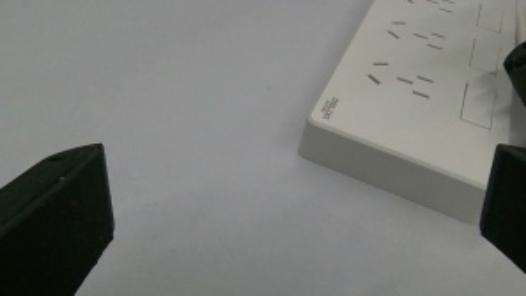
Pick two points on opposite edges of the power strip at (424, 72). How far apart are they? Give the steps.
Actual span ~ 8.3 cm
Opposite edges: (352, 43), (510, 106)
Span in the image = sqrt((510 - 352)**2 + (106 - 43)**2) = 170 px
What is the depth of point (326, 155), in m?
0.177
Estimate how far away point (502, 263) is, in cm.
15.8
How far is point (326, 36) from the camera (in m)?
0.252
